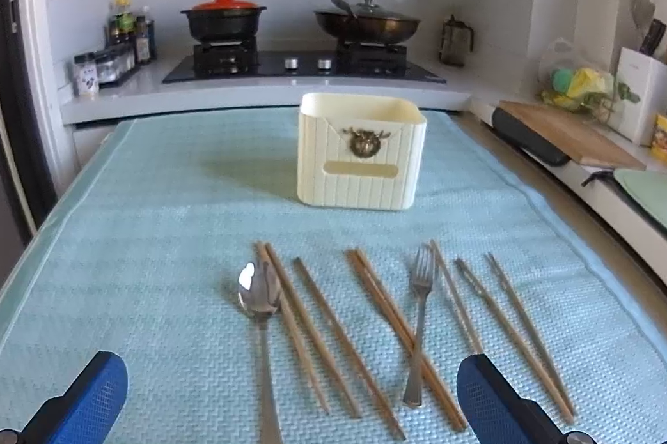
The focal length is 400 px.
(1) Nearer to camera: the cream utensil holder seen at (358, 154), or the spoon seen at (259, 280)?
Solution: spoon
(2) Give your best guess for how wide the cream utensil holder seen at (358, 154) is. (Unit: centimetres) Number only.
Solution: 15.3
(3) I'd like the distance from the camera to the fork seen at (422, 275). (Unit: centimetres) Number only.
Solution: 40.5
